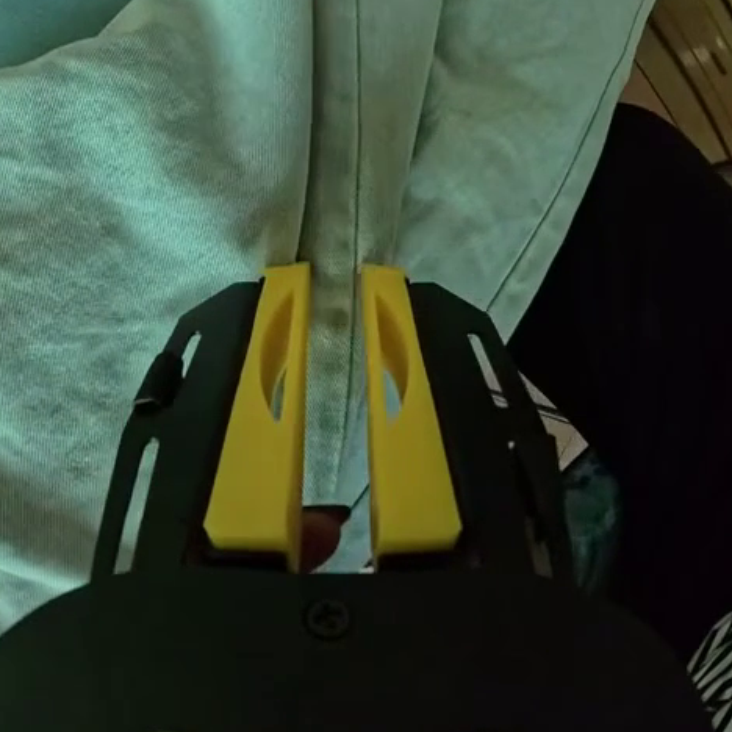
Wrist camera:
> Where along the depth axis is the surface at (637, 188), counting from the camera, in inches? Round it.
13 inches
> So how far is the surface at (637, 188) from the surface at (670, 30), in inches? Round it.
62 inches
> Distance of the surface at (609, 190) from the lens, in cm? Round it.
33 centimetres
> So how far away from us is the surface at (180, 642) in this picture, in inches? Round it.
2 inches
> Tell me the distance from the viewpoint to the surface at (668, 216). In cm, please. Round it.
31 centimetres
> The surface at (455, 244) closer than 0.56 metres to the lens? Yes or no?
Yes
